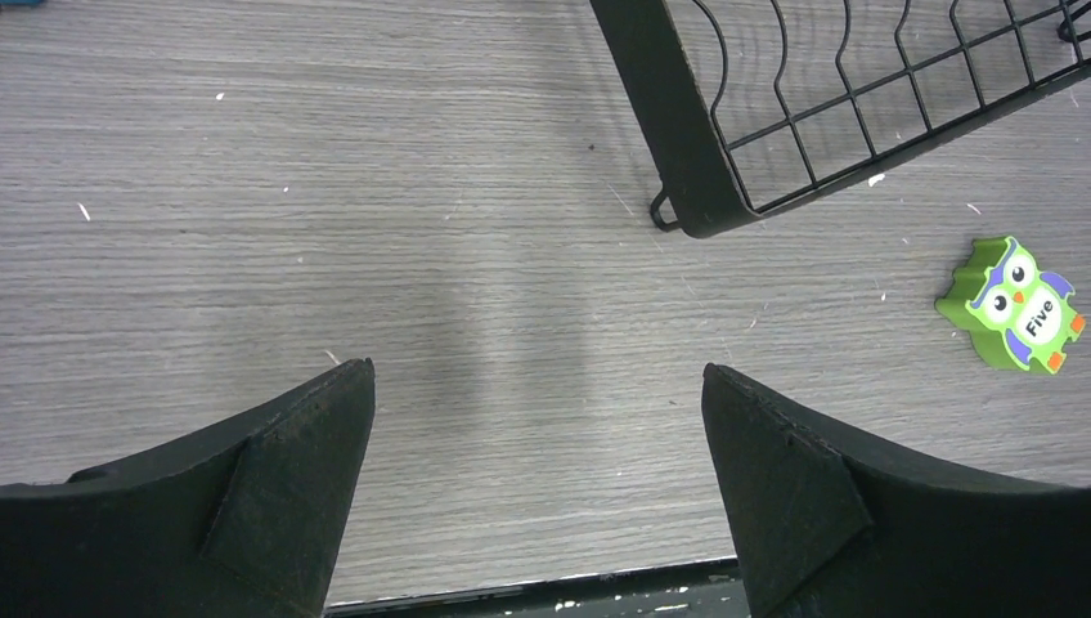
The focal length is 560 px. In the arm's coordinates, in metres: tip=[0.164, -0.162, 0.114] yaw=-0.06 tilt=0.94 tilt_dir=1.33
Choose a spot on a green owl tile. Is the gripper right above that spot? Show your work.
Green owl tile: pixel (1005, 301)
Where the gripper would land: (483, 361)
Gap right in the image: about 0.268 m
Gap up in the image: about 0.030 m
Image right, in the arm's axes = (cos(yaw), sin(yaw)) = (cos(-0.06), sin(-0.06)) = (0.998, -0.060)
Image up, in the arm's axes = (-sin(yaw), cos(yaw)) = (0.060, 0.998)
Move = gap right * image right + gap up * image up = 0.268 * (0.998, -0.060) + 0.030 * (0.060, 0.998) = (0.269, 0.014) m
Target = tip + move = (0.164, -0.162) + (0.269, 0.014) = (0.433, -0.148) m
Length of the move = sqrt(0.269^2 + 0.014^2) = 0.269 m
Lined up (within 0.02 m)? 0.269 >= 0.02, so no
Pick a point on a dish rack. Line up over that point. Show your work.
Dish rack: pixel (853, 83)
Where the gripper would land: (483, 361)
Gap right in the image: about 0.191 m
Gap up in the image: about 0.145 m
Image right, in the arm's axes = (cos(yaw), sin(yaw)) = (cos(-0.06), sin(-0.06)) = (0.998, -0.060)
Image up, in the arm's axes = (-sin(yaw), cos(yaw)) = (0.060, 0.998)
Move = gap right * image right + gap up * image up = 0.191 * (0.998, -0.060) + 0.145 * (0.060, 0.998) = (0.199, 0.133) m
Target = tip + move = (0.164, -0.162) + (0.199, 0.133) = (0.363, -0.029) m
Length of the move = sqrt(0.199^2 + 0.133^2) = 0.239 m
Lined up already (within 0.02 m)? 0.239 >= 0.02, so no
